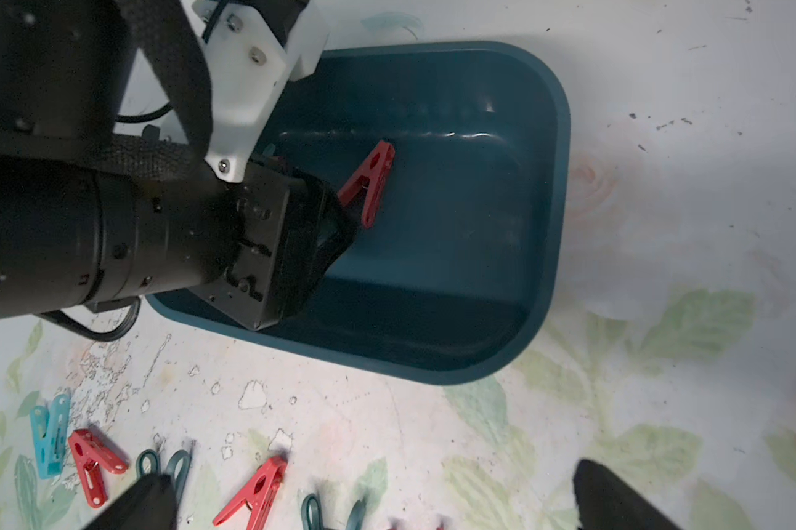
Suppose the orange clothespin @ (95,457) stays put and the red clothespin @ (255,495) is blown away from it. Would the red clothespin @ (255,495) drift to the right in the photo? Yes.
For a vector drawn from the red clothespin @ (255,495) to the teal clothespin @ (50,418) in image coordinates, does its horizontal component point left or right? Left.
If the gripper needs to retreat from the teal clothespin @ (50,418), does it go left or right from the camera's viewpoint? Right.
